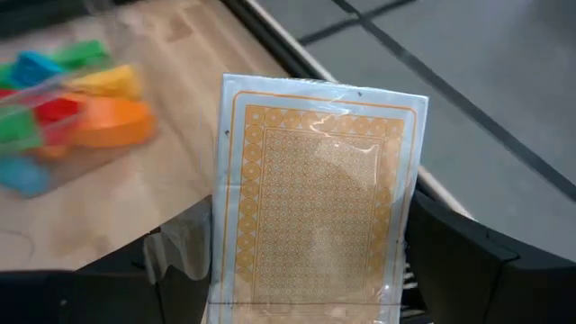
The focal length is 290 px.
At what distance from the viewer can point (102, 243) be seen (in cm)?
23.8

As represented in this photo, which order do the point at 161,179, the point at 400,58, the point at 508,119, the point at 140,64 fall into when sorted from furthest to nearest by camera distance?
the point at 400,58 > the point at 508,119 > the point at 140,64 > the point at 161,179

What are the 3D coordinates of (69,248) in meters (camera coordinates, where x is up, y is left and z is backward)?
(-0.073, 0.176, -0.235)

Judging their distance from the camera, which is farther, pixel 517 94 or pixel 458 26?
pixel 458 26

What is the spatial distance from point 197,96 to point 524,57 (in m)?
1.83

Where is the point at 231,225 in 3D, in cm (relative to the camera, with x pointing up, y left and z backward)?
(-2.0, 1.6, -8.5)

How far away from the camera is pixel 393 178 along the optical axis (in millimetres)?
89

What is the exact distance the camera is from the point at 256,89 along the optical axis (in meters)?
0.08

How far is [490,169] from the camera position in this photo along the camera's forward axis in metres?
1.18

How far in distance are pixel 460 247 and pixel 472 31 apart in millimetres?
1953

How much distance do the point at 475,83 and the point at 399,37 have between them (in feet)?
1.48

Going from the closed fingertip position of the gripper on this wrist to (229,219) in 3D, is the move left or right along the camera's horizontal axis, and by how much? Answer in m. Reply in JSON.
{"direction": "left", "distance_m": 0.027}

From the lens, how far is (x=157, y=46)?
0.36m

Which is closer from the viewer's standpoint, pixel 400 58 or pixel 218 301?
pixel 218 301

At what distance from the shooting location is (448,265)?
0.07m

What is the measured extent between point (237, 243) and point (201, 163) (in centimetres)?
20.4

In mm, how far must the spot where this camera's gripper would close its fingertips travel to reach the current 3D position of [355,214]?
22

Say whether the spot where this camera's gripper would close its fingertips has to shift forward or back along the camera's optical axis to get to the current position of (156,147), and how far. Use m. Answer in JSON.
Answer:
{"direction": "forward", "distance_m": 0.177}

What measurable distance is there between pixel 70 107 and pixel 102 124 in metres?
0.03

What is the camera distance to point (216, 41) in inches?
14.51

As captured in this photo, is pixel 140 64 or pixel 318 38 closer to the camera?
pixel 140 64

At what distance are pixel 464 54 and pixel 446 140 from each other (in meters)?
0.57

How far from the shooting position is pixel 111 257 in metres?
0.06

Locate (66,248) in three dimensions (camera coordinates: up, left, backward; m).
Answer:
(-0.073, 0.179, -0.235)

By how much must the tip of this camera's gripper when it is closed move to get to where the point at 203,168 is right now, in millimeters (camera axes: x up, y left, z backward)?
(9, 88, -166)

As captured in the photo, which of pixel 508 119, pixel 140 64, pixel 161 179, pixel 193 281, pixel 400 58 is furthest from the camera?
pixel 400 58

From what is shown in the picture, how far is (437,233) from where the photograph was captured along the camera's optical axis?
0.08 meters
